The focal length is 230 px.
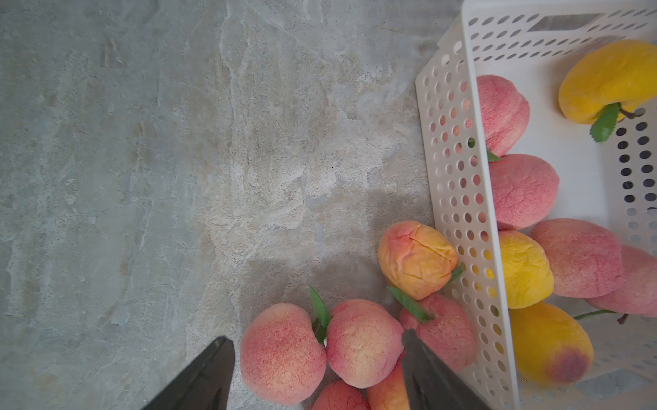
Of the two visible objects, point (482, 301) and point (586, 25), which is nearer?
point (482, 301)

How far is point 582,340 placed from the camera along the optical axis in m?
0.203

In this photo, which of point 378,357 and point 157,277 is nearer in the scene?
point 378,357

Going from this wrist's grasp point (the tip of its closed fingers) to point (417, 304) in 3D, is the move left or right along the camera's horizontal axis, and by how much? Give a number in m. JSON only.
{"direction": "right", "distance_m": 0.090}

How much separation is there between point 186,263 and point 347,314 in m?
0.156

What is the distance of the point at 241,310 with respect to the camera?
0.224 metres

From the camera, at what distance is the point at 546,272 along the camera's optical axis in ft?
0.641

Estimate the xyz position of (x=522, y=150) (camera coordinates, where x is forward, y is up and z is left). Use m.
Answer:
(0.264, 0.067, -0.233)

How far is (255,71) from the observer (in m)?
0.231

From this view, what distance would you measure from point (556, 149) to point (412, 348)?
13.01 inches

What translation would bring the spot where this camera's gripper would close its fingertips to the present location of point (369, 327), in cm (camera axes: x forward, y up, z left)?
(8.7, -3.5, -3.8)

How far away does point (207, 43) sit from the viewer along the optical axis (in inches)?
8.86

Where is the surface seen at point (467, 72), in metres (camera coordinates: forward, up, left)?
(0.176, 0.101, -0.113)

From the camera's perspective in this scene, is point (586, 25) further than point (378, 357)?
Yes

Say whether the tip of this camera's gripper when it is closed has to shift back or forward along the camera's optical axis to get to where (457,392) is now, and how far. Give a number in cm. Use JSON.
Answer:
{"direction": "back", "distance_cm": 3.5}

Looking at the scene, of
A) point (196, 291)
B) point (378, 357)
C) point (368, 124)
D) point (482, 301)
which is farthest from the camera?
point (368, 124)

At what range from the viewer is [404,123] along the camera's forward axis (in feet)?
0.826

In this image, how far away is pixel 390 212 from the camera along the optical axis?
0.813 ft

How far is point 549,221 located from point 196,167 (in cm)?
35.5

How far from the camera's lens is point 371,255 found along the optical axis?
0.244 m

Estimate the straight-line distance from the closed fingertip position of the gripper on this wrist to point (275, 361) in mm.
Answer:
96

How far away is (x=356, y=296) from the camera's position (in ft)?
0.789

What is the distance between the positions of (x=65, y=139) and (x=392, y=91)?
31.7cm

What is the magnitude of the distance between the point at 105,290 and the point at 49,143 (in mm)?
132

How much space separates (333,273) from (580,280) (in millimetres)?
221

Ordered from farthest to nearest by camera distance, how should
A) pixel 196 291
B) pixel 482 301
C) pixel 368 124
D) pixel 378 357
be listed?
pixel 368 124, pixel 196 291, pixel 482 301, pixel 378 357

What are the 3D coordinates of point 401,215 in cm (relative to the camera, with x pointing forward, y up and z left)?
(24.9, -0.3, -8.8)
